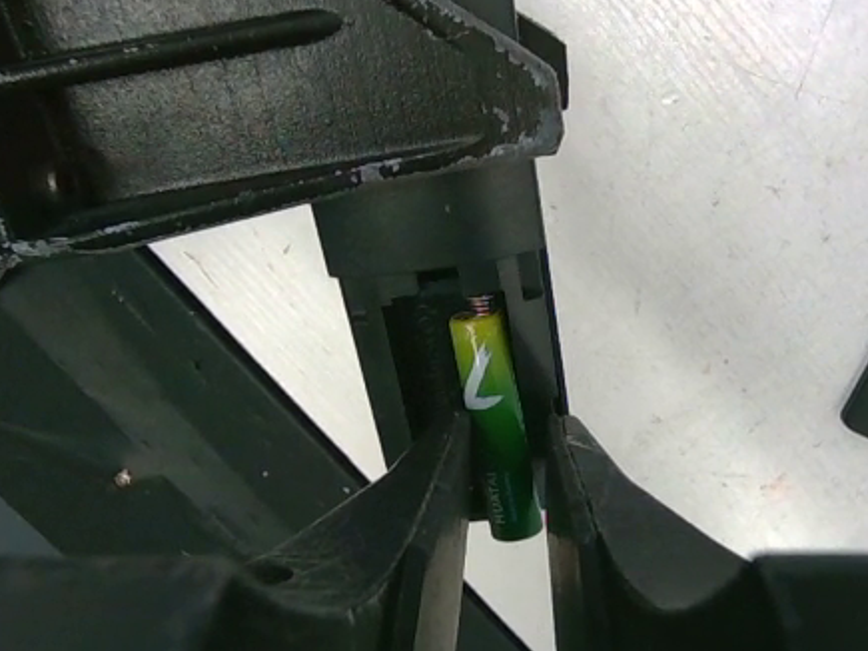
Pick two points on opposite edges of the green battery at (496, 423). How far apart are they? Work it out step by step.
Physical size ≈ 4.7 cm
Opposite edges: (472, 299), (519, 540)
Size in pixels = √((519 − 472)² + (540 − 299)²) = 246 px
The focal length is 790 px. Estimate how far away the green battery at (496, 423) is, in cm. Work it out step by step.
Depth = focal length × physical size ÷ size in pixels = 790 × 4.7 ÷ 246 = 15.1 cm
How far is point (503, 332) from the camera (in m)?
0.142
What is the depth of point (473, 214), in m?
0.129
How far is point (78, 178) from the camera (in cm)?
11.4
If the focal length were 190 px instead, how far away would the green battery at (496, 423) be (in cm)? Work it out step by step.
Depth = focal length × physical size ÷ size in pixels = 190 × 4.7 ÷ 246 = 3.6 cm
